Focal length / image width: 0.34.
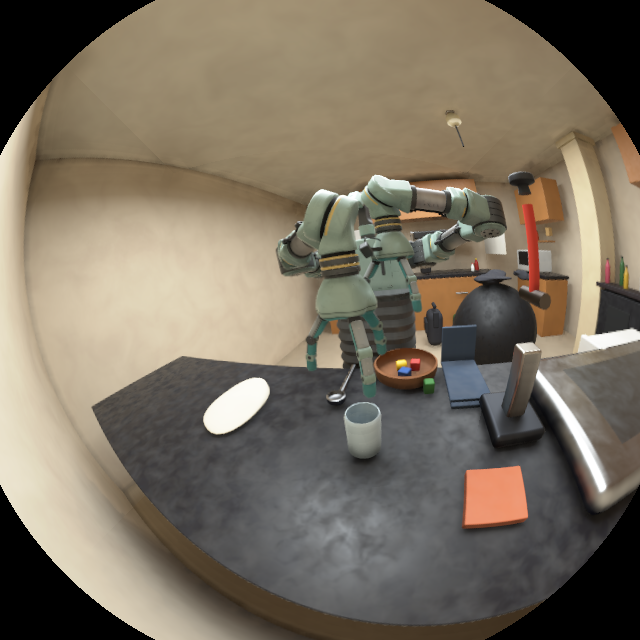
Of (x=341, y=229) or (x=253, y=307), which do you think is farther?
(x=253, y=307)

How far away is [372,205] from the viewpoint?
39.9 cm

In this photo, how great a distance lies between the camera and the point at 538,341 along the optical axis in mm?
1928

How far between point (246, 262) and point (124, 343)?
5.764ft

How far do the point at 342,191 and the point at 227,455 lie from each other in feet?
13.91

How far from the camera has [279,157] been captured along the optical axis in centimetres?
195.8

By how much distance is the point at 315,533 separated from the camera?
21.6 centimetres

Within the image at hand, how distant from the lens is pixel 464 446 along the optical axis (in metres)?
0.31

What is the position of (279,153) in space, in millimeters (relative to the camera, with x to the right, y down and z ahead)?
(-445, -1828, 1865)

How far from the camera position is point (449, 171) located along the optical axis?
8.265 ft

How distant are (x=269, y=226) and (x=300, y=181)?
85.3cm

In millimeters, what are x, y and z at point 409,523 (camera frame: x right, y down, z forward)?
(134, 305, 202)

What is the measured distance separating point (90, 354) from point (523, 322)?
328.4cm

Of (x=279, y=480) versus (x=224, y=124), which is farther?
(x=224, y=124)

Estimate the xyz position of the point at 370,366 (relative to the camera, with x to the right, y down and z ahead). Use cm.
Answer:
(6.5, 6.0, 27.2)

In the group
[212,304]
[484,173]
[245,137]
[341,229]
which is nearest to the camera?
[341,229]

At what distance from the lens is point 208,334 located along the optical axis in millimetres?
1993

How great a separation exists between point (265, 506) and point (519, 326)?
1.97m

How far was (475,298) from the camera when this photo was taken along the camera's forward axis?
1.60m

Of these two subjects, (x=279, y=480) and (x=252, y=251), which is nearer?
(x=279, y=480)

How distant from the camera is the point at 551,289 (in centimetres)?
176.4

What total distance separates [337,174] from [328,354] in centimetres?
269.9

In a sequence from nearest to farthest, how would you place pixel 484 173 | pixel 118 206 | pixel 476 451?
pixel 476 451
pixel 118 206
pixel 484 173
